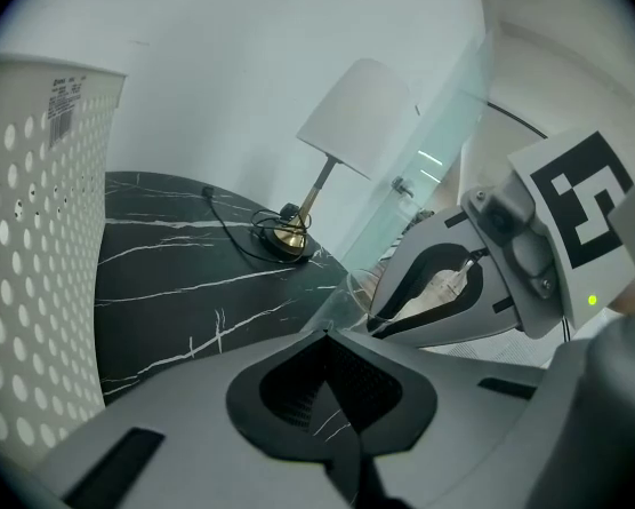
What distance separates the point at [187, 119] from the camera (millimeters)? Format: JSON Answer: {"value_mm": 286}
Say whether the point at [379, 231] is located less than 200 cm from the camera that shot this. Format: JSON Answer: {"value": true}
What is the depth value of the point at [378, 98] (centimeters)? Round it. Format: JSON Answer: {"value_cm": 19}
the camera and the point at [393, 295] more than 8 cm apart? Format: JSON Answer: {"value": true}
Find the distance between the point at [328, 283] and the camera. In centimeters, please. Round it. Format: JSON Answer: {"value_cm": 36}
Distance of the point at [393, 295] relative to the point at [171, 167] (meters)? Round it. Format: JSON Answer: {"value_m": 0.55}
